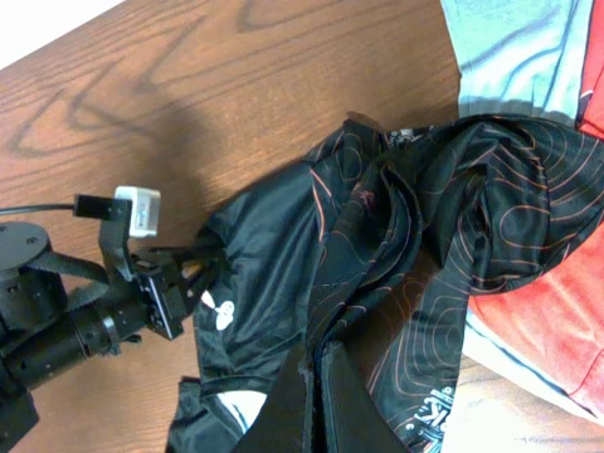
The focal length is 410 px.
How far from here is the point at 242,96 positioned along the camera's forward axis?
43.9 cm

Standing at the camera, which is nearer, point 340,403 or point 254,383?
point 340,403

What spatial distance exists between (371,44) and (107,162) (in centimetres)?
32.8

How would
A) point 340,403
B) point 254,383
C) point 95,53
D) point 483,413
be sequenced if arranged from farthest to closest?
1. point 95,53
2. point 254,383
3. point 483,413
4. point 340,403

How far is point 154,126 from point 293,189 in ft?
0.62

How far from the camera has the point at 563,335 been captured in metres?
0.35

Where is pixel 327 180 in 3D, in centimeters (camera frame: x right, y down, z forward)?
(2.5, -4.4, 39.0)

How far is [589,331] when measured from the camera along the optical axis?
1.108 feet

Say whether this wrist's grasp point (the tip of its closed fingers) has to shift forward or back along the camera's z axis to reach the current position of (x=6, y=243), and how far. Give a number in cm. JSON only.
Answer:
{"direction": "forward", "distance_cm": 17.3}

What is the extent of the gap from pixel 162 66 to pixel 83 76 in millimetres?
109

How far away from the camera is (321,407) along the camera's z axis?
70 mm

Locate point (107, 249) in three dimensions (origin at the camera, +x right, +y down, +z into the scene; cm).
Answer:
(-16.2, 1.9, 34.6)

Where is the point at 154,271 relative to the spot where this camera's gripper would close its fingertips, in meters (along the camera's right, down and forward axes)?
(-0.124, 0.002, 0.246)

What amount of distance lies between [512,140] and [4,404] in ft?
1.37

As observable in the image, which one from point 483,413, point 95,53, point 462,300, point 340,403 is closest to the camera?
point 340,403

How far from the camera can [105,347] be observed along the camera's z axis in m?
0.33

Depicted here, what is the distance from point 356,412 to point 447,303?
0.970 feet

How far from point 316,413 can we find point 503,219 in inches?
12.48

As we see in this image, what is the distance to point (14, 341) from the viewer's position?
26.9cm

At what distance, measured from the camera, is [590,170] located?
32.3 centimetres

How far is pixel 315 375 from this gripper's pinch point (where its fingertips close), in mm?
18

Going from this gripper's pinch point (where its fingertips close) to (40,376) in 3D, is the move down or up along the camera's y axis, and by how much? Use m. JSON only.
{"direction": "down", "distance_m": 0.072}

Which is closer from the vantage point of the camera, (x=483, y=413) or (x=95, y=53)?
(x=483, y=413)

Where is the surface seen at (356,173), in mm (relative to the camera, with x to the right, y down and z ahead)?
(51, -49, 376)

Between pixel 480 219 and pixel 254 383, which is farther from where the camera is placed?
pixel 254 383

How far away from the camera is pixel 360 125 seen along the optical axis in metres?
0.39

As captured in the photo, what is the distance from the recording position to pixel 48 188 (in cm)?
51.0
